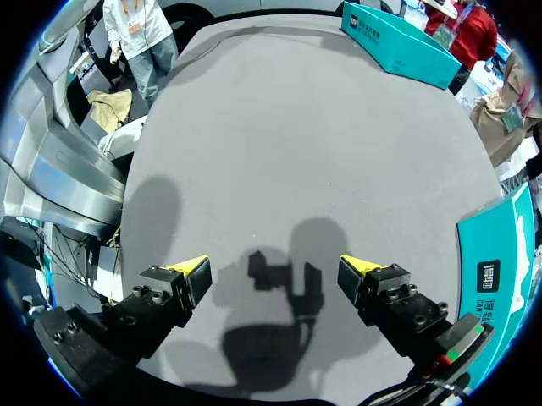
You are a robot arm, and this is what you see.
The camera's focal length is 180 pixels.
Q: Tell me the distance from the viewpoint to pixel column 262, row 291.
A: Roughly 19.7 centimetres from the viewpoint.
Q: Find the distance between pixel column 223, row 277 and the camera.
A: Roughly 20.5 centimetres.
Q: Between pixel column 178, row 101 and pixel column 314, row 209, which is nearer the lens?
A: Pixel column 314, row 209 is nearer the lens.
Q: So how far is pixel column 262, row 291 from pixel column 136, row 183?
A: Roughly 28.5 centimetres.
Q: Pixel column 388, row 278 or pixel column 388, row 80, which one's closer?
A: Pretty sure it's pixel column 388, row 278.
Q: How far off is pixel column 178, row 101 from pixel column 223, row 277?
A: Best guess: 37.1 centimetres.
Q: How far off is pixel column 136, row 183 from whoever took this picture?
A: Its depth is about 26.1 centimetres.
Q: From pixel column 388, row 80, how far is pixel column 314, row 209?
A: 39.8 centimetres
